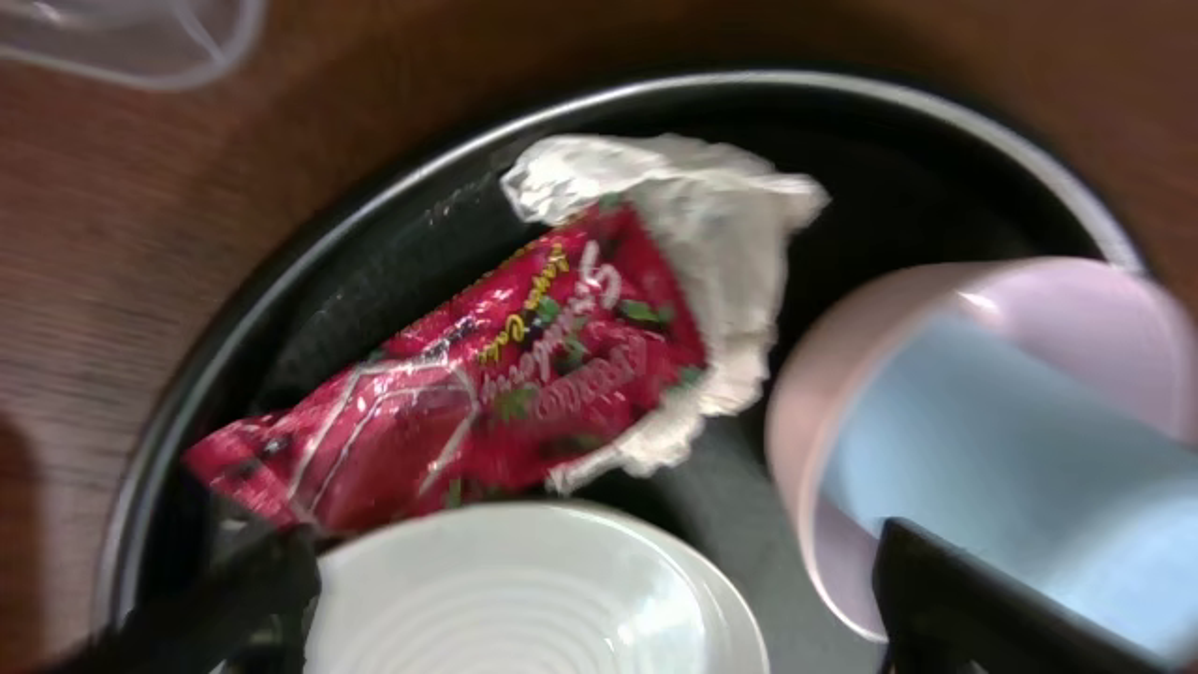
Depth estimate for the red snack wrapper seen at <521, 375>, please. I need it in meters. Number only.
0.161
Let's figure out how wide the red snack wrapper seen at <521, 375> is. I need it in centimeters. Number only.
5.0
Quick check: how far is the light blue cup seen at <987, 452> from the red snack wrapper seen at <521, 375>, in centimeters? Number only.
11.4
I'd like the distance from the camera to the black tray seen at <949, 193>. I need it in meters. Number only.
0.187
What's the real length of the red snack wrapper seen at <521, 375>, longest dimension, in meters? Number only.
0.127
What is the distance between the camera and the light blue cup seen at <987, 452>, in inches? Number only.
5.6
